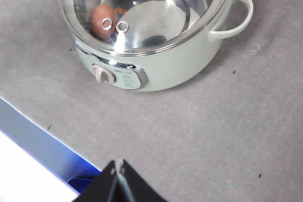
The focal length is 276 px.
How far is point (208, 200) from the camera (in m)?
0.403
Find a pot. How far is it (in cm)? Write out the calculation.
Position in the image: (163, 65)
Edge pixels: (70, 29), (243, 29)
Size in the image = 243 − 70 = 173 px
Physical size ≈ 22.4 cm
Depth = focal length × physical size / size in the image = 276 × 22.4 / 173 = 35.7 cm
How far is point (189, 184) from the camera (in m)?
0.415
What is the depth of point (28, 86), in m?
0.537
